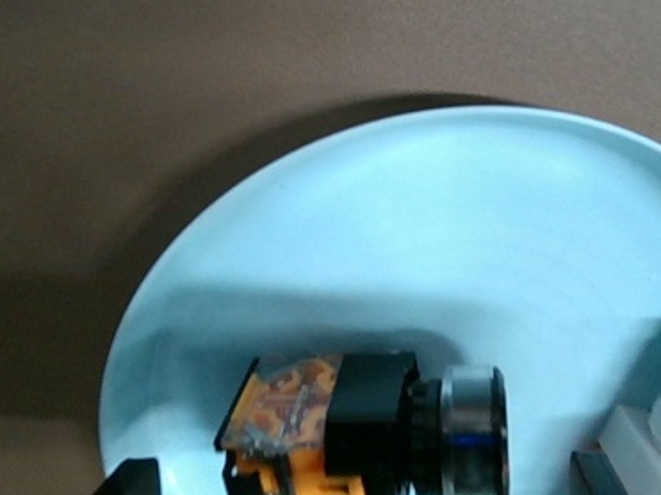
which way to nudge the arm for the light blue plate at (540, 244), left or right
right
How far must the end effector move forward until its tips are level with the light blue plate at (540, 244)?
20 millimeters
